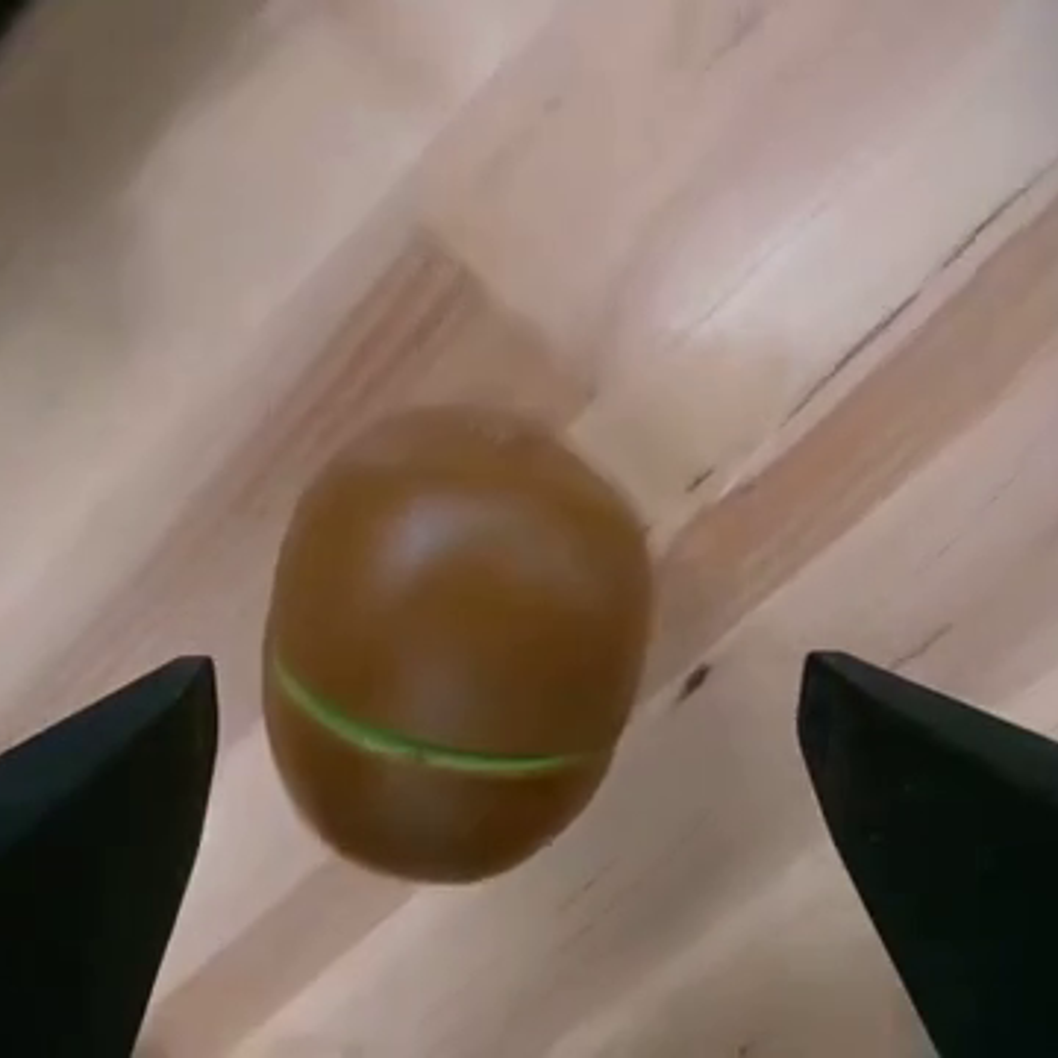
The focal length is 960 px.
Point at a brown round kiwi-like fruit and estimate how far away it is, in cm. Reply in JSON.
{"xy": [459, 612], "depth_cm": 11.2}
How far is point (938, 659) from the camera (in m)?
0.16
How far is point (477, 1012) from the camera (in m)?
0.18
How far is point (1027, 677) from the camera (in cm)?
16.0
